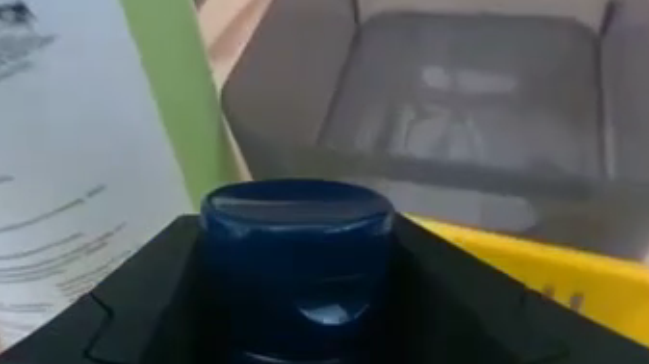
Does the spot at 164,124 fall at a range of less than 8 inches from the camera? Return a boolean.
true
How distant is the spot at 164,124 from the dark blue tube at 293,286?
roughly 3.4 inches
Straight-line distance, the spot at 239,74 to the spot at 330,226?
roughly 5.4 inches
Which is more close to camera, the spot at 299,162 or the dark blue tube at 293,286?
the dark blue tube at 293,286
